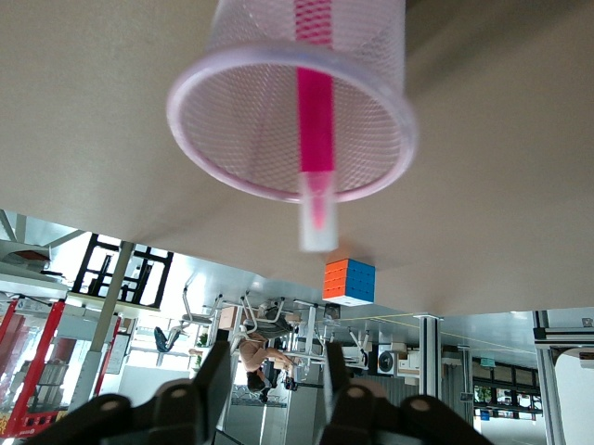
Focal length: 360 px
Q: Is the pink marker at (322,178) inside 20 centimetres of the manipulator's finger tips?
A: Yes
